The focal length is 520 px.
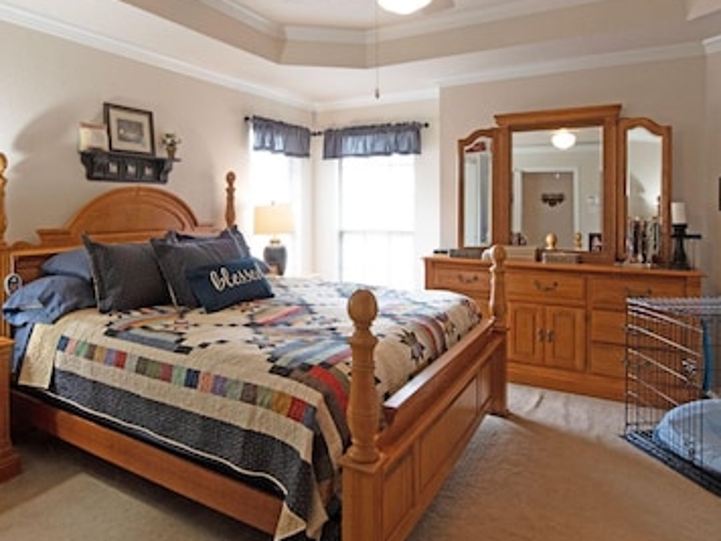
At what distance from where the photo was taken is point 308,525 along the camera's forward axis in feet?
5.69

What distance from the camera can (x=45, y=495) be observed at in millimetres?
2382

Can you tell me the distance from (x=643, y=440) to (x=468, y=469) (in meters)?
1.12

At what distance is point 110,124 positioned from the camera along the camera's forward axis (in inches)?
131

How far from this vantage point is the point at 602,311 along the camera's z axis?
4.03 metres

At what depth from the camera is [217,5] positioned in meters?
3.40

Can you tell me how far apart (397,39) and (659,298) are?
105 inches

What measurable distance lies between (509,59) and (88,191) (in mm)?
3346

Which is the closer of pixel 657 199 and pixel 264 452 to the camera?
pixel 264 452

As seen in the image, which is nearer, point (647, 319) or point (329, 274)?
point (647, 319)

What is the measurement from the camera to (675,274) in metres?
3.81

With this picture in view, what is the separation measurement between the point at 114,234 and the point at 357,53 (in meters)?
2.46

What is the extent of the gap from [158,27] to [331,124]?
105 inches

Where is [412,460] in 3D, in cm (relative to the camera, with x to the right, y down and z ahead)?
(16, 68, 207)

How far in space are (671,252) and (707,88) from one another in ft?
3.98

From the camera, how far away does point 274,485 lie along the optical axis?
1886 millimetres

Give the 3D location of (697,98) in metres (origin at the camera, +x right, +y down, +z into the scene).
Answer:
(2.40, -1.29, 4.08)

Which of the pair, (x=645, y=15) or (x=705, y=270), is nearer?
(x=645, y=15)

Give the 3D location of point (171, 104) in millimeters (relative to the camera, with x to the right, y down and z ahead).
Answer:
(-1512, -1321, 3859)

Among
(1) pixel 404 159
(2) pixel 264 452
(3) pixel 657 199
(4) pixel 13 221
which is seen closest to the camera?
(2) pixel 264 452

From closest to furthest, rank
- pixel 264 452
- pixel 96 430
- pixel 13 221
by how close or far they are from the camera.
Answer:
pixel 264 452, pixel 96 430, pixel 13 221

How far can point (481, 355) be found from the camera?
3.13m

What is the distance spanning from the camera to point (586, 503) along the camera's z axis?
2683 mm
